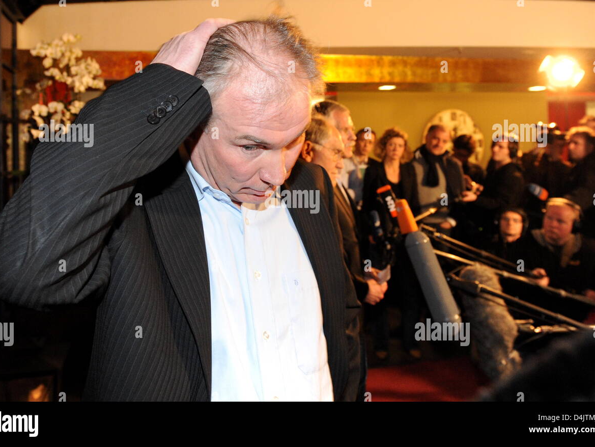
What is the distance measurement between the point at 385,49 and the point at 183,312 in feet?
13.8

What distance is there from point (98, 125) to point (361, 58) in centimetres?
443

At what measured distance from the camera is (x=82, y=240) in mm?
752

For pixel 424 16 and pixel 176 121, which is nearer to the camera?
pixel 176 121

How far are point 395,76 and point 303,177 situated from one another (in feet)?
13.2

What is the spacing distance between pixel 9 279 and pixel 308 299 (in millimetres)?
598

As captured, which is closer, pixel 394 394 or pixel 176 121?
pixel 176 121

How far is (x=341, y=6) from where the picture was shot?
430cm

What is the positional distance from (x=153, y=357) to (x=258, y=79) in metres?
0.52

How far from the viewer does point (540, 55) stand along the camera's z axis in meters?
5.15

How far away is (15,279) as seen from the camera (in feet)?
2.38

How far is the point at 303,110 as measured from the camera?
3.19 ft

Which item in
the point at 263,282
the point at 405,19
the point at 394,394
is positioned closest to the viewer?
the point at 263,282

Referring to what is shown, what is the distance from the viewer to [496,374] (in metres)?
2.56

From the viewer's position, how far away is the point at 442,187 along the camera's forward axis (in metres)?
4.45

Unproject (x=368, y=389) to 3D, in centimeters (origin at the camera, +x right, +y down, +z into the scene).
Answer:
(50, 116, 365)

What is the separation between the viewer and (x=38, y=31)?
14.2ft

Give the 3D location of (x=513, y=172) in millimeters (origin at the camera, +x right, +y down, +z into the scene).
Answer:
(1884, -449, 4571)

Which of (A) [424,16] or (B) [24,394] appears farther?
(A) [424,16]

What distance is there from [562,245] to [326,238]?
2912 mm

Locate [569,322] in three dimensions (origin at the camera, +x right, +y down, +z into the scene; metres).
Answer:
(1.20, 0.44, 2.32)

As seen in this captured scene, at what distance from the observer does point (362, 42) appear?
4459 millimetres

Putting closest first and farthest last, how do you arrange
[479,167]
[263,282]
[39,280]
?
[39,280]
[263,282]
[479,167]
